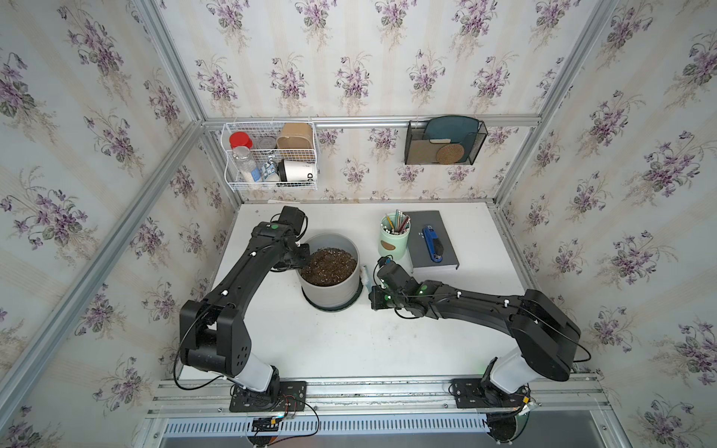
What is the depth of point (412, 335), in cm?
85.8
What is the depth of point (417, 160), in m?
1.018
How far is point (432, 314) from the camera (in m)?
0.615
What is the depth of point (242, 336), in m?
0.452
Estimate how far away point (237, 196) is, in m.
1.207
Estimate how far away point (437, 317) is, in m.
0.610
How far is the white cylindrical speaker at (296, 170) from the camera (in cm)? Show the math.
Opposite edges: (277, 170), (316, 170)
Physical span: about 13.1 cm
Apparent span = 316 - 277 = 39 px
Focal length: about 270 px
Distance from the camera = focal length * physical span / apparent span = 270 * 13.1 / 39 = 90.7 cm
